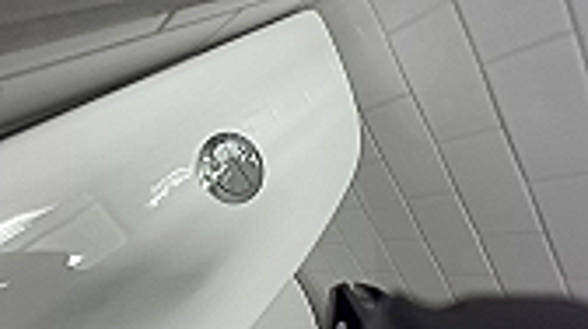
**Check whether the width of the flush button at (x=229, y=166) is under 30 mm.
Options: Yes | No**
No

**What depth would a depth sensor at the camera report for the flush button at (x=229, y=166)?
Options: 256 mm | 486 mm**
256 mm

